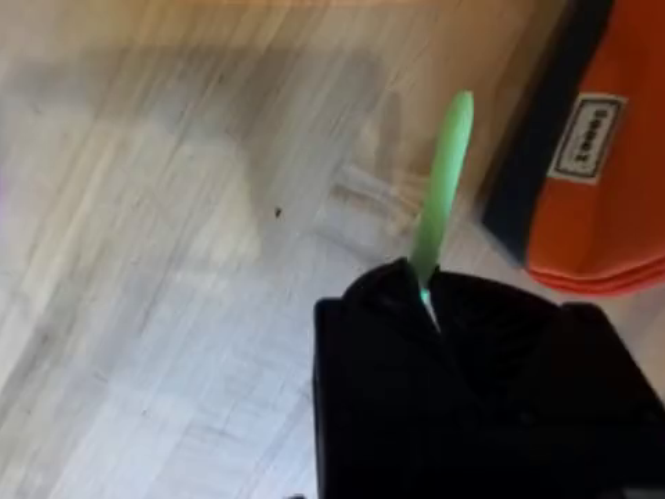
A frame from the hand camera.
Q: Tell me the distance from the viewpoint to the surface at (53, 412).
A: 254 millimeters
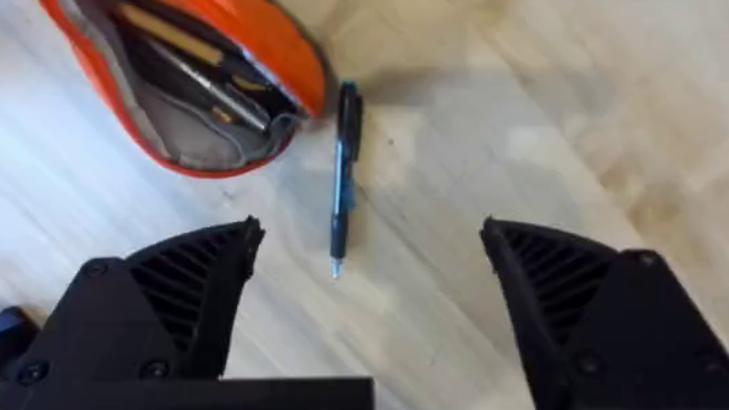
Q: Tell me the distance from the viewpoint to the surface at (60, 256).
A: 392 millimeters
